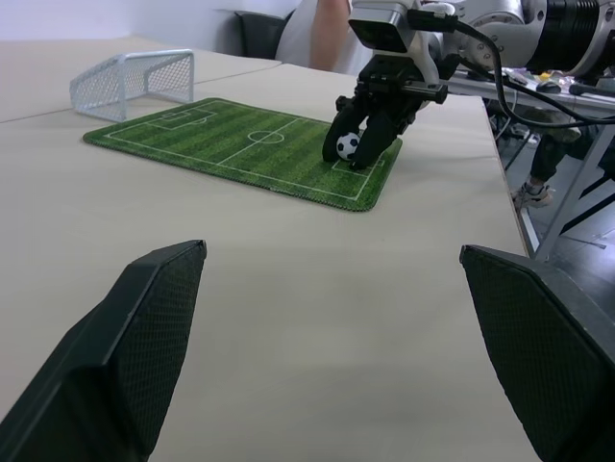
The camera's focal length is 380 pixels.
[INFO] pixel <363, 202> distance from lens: 25.2 centimetres.
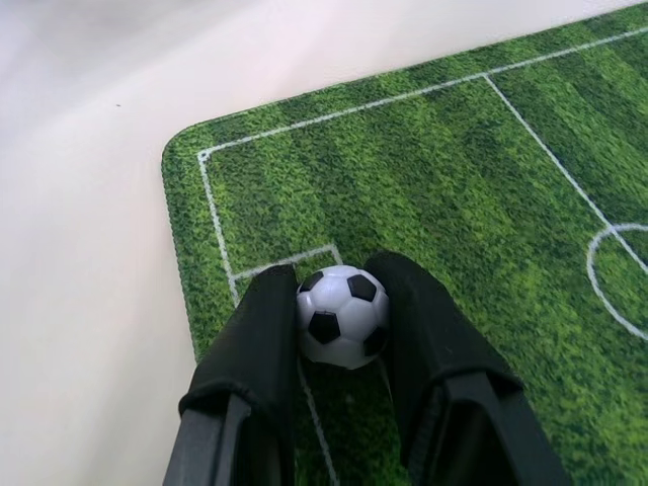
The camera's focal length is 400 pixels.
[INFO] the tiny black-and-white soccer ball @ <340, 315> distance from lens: 8.0 centimetres.
